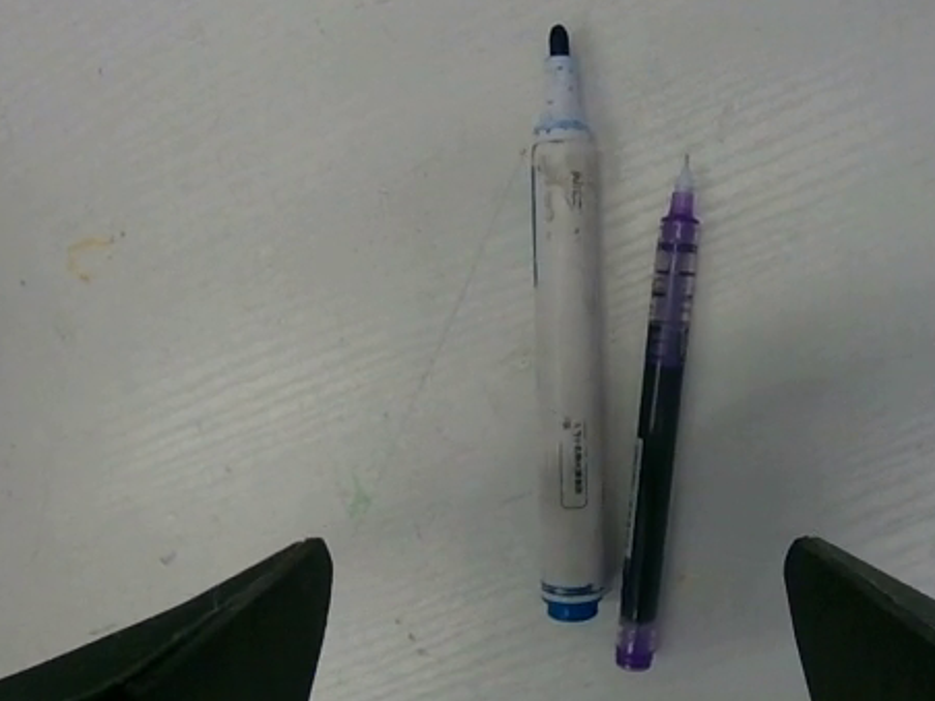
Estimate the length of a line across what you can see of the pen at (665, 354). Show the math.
True span ≈ 12.3 cm
Edges: (632, 669), (686, 159)
Span in the image = √((686 - 632)² + (669 - 159)²) = 513 px
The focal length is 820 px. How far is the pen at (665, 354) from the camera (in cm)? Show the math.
Depth = focal length · true span / span in the image = 820 · 12.3 / 513 = 19.7 cm
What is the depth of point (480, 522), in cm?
21.0
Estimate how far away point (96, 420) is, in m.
0.228
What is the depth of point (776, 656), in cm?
20.0
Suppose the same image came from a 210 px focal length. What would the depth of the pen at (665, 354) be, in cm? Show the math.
Depth = focal length · true span / span in the image = 210 · 12.3 / 513 = 5.0 cm
